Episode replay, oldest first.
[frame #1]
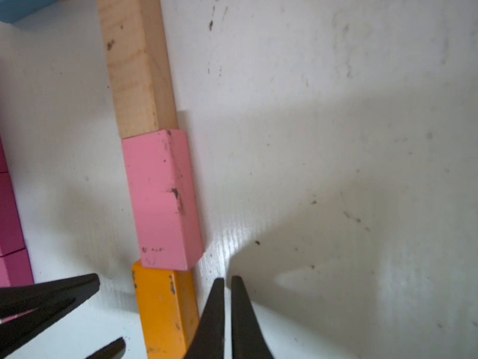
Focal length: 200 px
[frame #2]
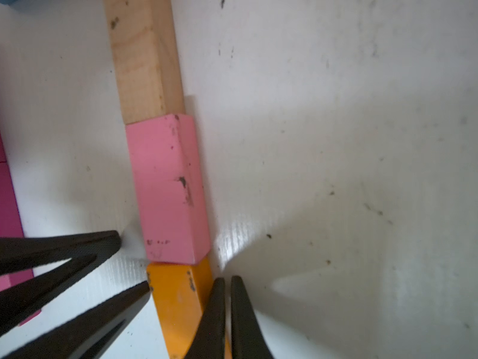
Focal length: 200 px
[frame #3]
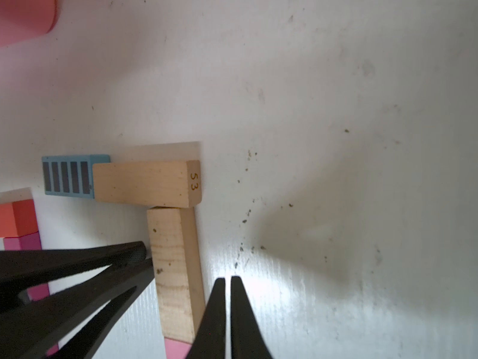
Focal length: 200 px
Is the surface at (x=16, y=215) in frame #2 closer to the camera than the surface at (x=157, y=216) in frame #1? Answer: No
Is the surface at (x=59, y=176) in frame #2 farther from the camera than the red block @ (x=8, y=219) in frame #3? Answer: No
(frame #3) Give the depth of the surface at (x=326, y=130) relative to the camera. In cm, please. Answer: 10.4 centimeters
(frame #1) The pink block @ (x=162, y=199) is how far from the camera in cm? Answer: 8.8 centimeters
